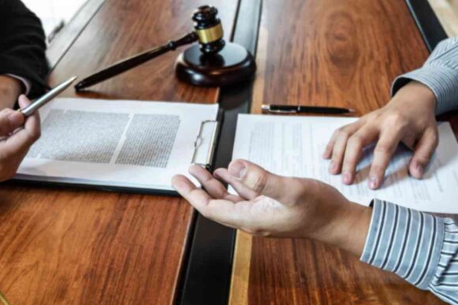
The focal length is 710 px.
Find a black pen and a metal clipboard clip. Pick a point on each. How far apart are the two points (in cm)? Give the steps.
Black pen: pixel (304, 109), depth ≈ 103.0 cm
Metal clipboard clip: pixel (201, 141), depth ≈ 96.9 cm
Gap in the image plane ≈ 16.1 cm
Depth gap = 103.0 - 96.9 = 6.1 cm
Distance = √(gap in the image plane² + depth gap²) = √(16.1² + 6.1²) = 17.2 cm
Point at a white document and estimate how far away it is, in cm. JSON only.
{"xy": [397, 187], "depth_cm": 87.2}
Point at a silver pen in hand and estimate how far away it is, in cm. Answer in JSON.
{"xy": [39, 104], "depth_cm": 85.8}
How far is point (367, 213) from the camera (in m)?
0.782
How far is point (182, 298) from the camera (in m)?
0.771
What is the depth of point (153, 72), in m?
1.178
